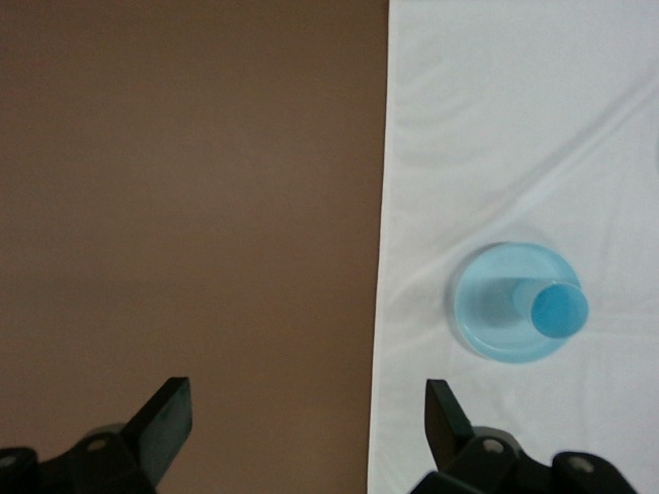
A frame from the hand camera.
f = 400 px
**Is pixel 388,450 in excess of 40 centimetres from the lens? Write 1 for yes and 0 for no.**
1

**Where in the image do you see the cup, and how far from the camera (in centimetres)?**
559,311, 52 centimetres

